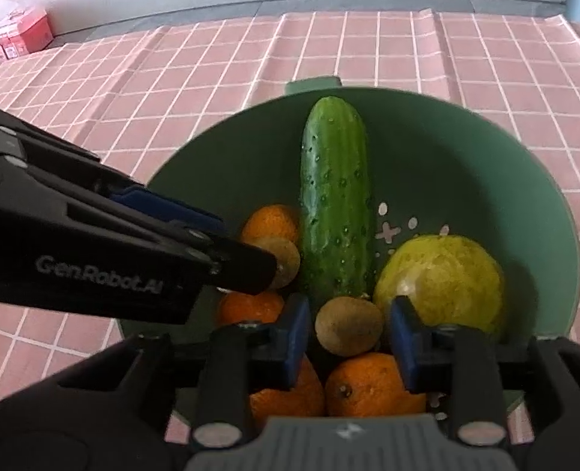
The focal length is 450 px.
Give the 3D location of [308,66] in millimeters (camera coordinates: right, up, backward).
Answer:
(15, 161, -409)

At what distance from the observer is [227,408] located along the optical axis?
6.7 centimetres

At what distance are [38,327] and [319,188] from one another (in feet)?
0.681

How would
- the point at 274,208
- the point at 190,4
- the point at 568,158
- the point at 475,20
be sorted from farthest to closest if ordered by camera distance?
the point at 190,4 → the point at 475,20 → the point at 568,158 → the point at 274,208

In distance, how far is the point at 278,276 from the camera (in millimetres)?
200

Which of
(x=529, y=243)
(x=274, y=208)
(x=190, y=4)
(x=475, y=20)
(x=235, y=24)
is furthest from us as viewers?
(x=190, y=4)

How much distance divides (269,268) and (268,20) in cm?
41.4

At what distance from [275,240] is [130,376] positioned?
5.44 inches

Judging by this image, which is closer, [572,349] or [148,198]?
[572,349]

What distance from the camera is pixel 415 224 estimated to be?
0.846ft

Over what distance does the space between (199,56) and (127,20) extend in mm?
1527

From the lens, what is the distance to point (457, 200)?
23.3 cm

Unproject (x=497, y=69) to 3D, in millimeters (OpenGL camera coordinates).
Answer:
(191, 154, -367)

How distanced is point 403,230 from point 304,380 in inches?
5.10

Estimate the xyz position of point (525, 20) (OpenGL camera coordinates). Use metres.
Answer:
(0.271, 0.252, -0.430)

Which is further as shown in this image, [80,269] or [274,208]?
[274,208]

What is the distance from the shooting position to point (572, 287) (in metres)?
0.137

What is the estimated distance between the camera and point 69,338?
0.253 meters

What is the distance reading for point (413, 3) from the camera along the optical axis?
4.568 feet

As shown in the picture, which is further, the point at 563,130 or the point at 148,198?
the point at 563,130

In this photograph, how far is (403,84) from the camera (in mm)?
368

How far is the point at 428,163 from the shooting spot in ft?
0.775

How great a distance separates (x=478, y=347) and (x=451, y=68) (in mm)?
356
